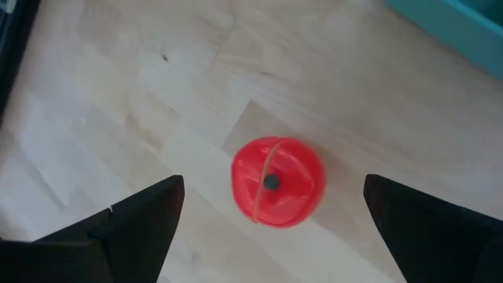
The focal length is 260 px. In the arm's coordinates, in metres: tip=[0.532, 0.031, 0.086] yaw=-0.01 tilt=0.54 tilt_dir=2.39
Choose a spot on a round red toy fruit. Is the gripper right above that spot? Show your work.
Round red toy fruit: pixel (278, 171)
Where the gripper would land: (294, 180)
Gap right in the picture ≈ -0.008 m
Gap up in the picture ≈ 0.005 m
Picture right, in the arm's axes = (cos(yaw), sin(yaw)) = (cos(-0.01), sin(-0.01)) = (1.000, -0.010)
Picture up, in the arm's axes = (-sin(yaw), cos(yaw)) = (0.010, 1.000)
Move = gap right · picture right + gap up · picture up = -0.008 · (1.000, -0.010) + 0.005 · (0.010, 1.000) = (-0.008, 0.005) m
Target = tip + move = (0.532, 0.031) + (-0.008, 0.005) = (0.524, 0.036) m
Distance to move = √((-0.008)² + 0.005²) = 0.009 m
Lined up (within 0.02 m)? 0.009 < 0.02, so yes
